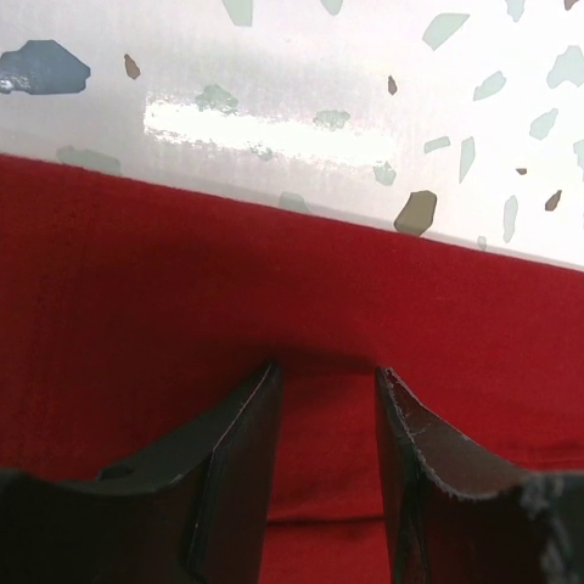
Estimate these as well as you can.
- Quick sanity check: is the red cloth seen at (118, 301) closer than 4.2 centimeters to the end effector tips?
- no
